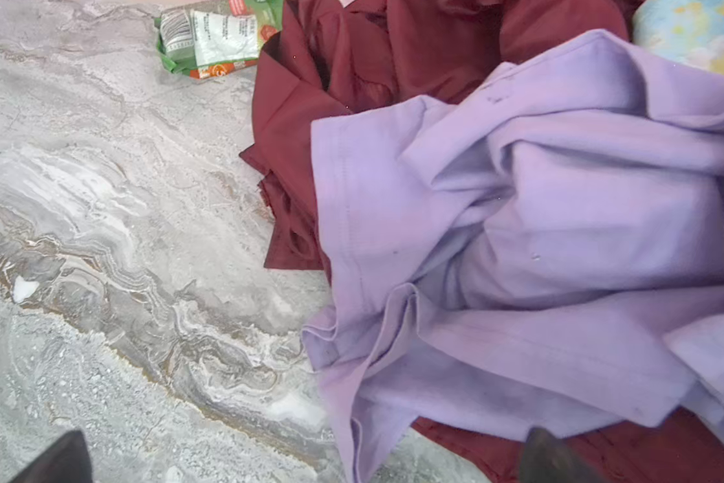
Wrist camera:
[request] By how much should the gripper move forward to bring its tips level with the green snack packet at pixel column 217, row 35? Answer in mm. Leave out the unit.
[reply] 360
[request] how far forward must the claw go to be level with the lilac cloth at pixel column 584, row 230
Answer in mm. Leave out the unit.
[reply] 104
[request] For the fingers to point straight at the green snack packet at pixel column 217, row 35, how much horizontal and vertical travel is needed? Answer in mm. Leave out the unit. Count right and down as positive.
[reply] [-70, -37]
